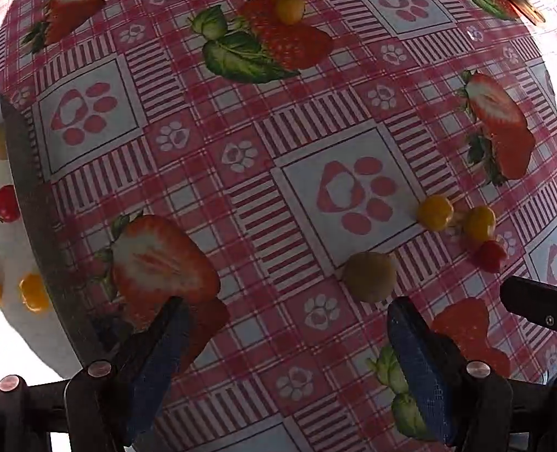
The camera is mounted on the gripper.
Euclidean the spot at pixel column 206, row 226–the spot at pixel column 226, row 316 (mm) ... 48
the spot at pixel column 155, row 220 distance from the spot at pixel column 134, row 73 (mm) ... 100
the spot at pixel column 101, row 70 distance from viewpoint (mm) ... 188
the spot at pixel column 226, row 316 distance from viewpoint (mm) ... 167
distance camera to the spot at pixel column 525, row 324 (mm) ... 176
range the spot at pixel column 517, row 332 to the spot at pixel column 101, row 70 (mm) ... 328
the spot at pixel column 517, row 332 distance from viewpoint (mm) ... 175
the spot at pixel column 134, row 73 distance to camera (mm) ... 189
